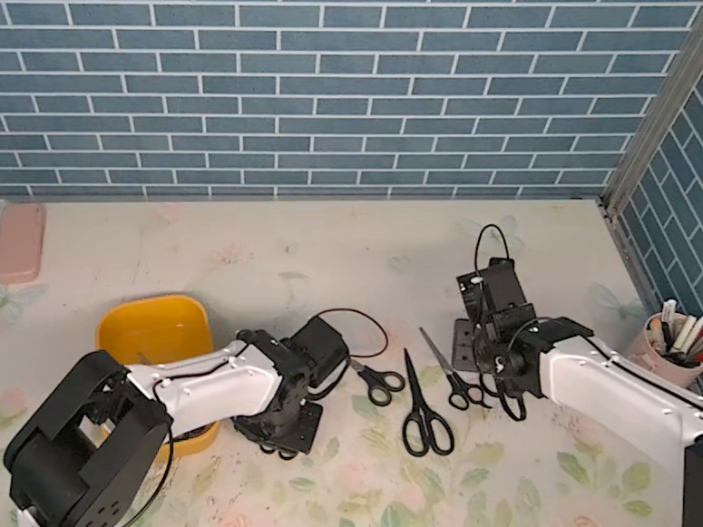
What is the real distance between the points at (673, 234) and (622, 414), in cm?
69.4
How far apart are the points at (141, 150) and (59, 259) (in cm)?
24.1
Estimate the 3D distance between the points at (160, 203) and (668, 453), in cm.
93.3
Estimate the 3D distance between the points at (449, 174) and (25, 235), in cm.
76.8
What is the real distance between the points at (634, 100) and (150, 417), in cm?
100.0
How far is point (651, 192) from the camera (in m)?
1.170
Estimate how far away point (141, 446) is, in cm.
49.4
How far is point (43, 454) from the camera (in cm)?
52.0
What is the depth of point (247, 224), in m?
1.225
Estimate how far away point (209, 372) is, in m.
0.604
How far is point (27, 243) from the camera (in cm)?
113.6
